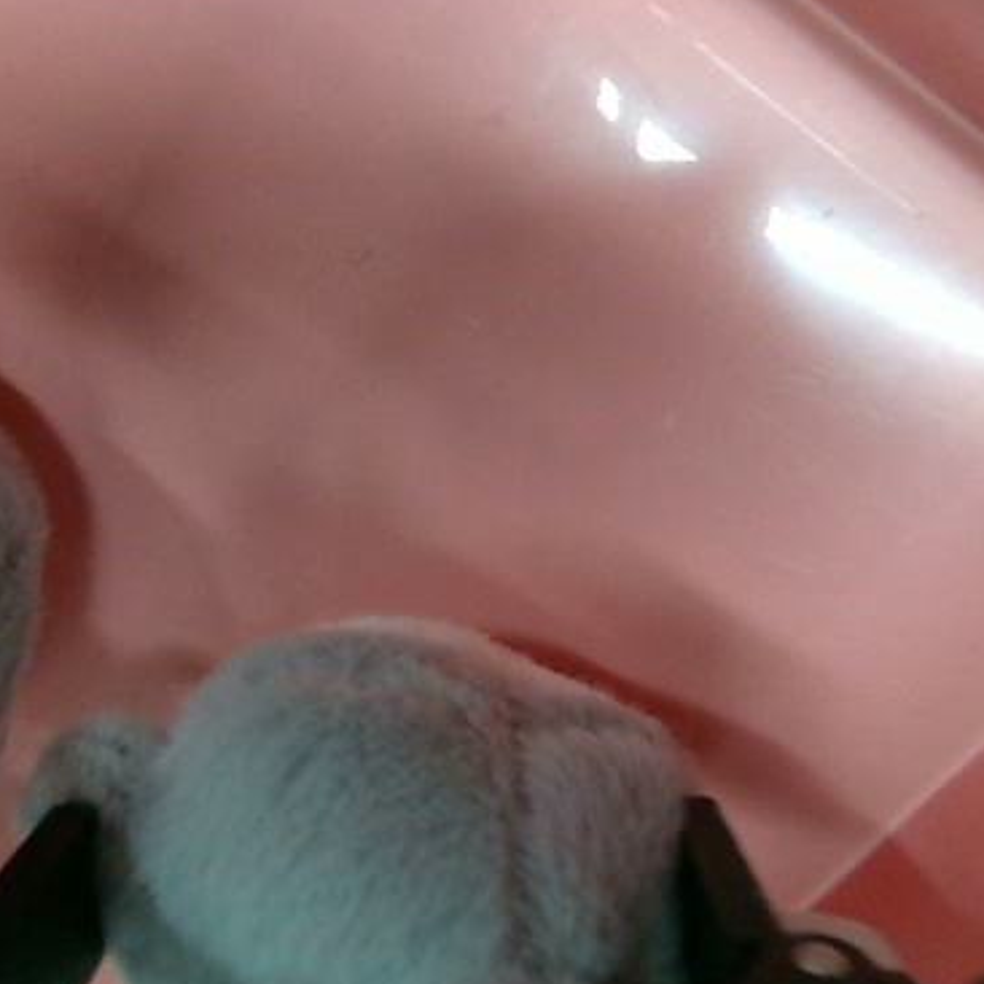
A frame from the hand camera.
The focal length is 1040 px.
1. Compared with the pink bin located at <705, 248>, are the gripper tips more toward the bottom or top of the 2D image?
bottom
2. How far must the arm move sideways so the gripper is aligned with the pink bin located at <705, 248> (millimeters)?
49 mm to the right
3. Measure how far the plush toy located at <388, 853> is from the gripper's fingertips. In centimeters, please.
around 5.0 cm
